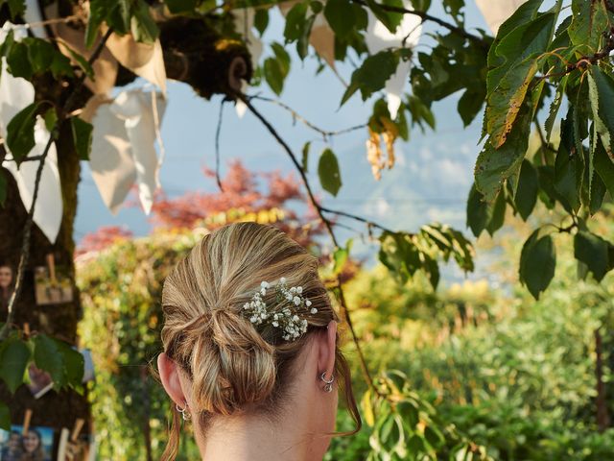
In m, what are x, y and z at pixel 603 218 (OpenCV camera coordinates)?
(2.58, -0.10, 7.57)

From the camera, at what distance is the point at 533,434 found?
2.66m

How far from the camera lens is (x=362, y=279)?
261 inches

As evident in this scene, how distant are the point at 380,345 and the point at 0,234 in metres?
3.81

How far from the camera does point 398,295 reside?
6645 millimetres

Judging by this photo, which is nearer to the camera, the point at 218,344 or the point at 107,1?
the point at 218,344

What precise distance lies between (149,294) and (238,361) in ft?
10.6

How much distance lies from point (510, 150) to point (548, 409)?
3.73 metres

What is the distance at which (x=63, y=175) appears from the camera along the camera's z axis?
1835 millimetres

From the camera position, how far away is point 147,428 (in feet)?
11.6

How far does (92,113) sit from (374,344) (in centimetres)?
396

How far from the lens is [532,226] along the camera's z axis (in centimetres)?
901

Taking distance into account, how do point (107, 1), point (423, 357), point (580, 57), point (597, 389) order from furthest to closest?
point (423, 357)
point (597, 389)
point (107, 1)
point (580, 57)

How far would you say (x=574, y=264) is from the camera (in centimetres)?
423

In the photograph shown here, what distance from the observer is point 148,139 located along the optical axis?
5.35 feet

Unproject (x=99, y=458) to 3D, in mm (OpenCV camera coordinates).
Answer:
(-1046, 1147, 4391)

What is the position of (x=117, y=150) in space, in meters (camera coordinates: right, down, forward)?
(-0.36, -0.15, 1.64)

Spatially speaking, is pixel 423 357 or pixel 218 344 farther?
pixel 423 357

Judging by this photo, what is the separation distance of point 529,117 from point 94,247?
7.29 meters

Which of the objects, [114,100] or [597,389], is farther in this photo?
[597,389]

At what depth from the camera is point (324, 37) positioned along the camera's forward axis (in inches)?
63.0

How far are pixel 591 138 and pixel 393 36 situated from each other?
897 millimetres

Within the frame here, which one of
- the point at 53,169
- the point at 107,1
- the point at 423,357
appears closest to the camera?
the point at 107,1
